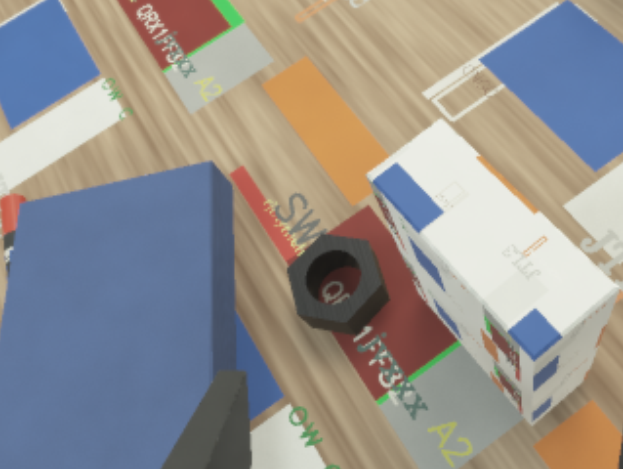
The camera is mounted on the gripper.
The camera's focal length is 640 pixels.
Q1. Between the box at (x=495, y=268) and the nut at (x=327, y=262), what's the distance in cm? Leave out the unit.
A1. 11.3

Q2. Check which of the box at (x=495, y=268) and the nut at (x=327, y=262) is farther from the camera.
A2. nut

Q3. Tell me the distance from the camera to the spot at (x=541, y=169). [cm] Leave out the unit.
A3. 24.6

Q4. whats closer to the camera the spot at (x=383, y=456) or the spot at (x=551, y=301)
A4. spot at (x=551, y=301)

Q5. In this picture, how far from the camera is the spot at (x=77, y=12) in cm? Leave out the unit.
A5. 36.7

